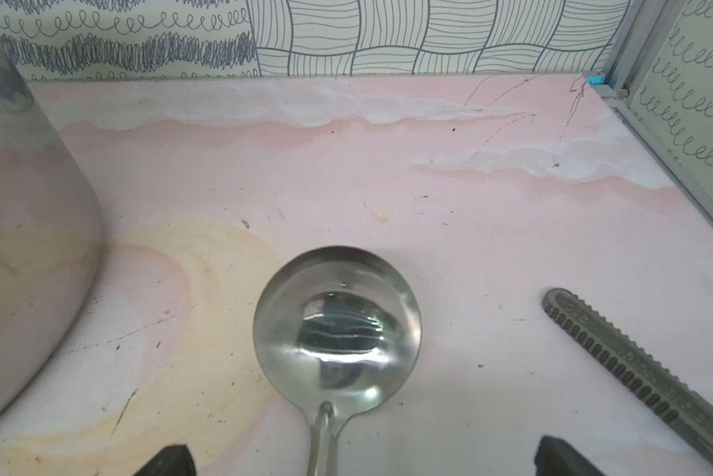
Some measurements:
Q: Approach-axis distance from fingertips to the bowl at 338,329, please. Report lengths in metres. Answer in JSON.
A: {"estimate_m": 0.070}
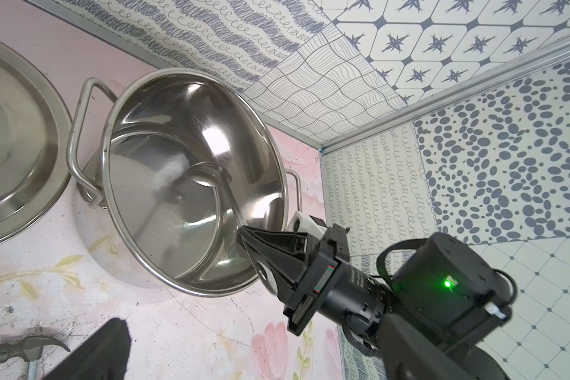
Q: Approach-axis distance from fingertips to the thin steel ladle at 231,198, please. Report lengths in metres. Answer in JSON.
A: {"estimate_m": 0.365}
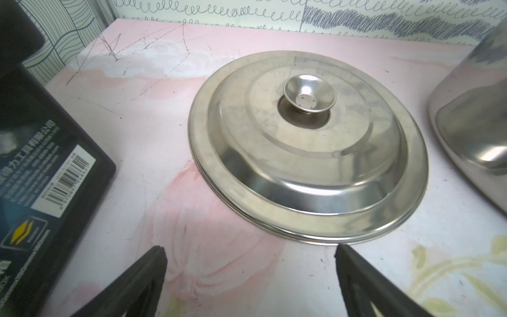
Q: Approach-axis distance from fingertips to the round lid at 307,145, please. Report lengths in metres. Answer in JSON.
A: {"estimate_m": 0.094}
